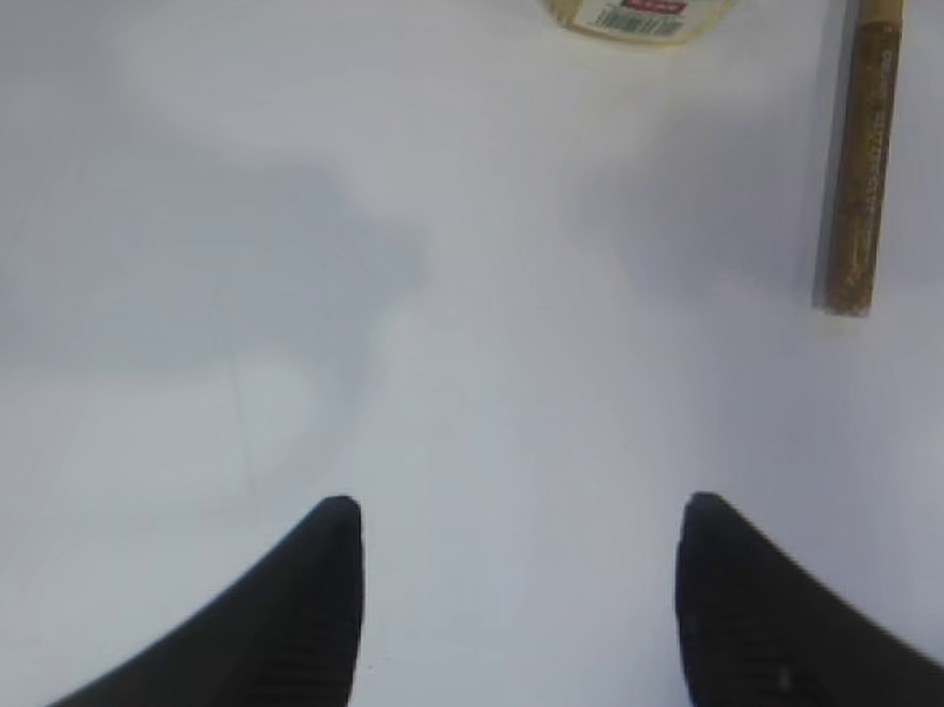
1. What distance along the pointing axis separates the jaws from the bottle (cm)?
15.1
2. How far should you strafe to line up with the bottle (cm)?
right: 3.4
